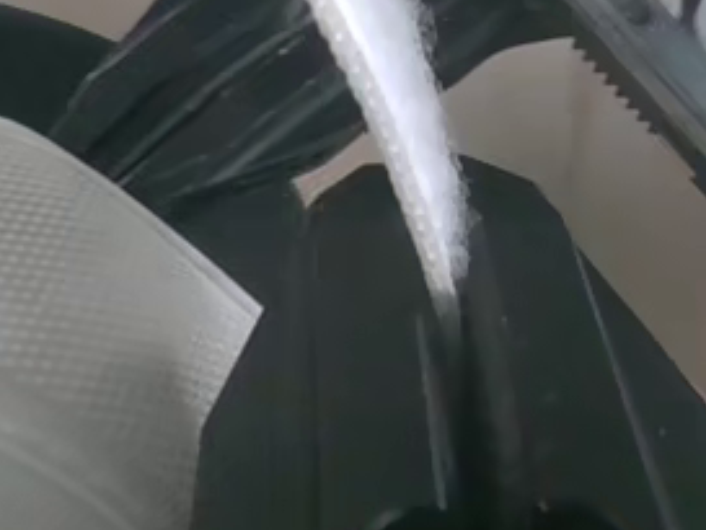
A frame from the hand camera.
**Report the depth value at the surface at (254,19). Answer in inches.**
5.0 in.

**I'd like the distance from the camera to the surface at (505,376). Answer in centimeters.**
6.4 cm.

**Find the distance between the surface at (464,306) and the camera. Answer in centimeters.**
7.0 cm.

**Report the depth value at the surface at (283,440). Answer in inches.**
2.5 in.

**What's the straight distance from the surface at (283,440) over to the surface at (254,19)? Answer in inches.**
3.1 in.

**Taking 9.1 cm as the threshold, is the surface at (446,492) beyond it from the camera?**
No.

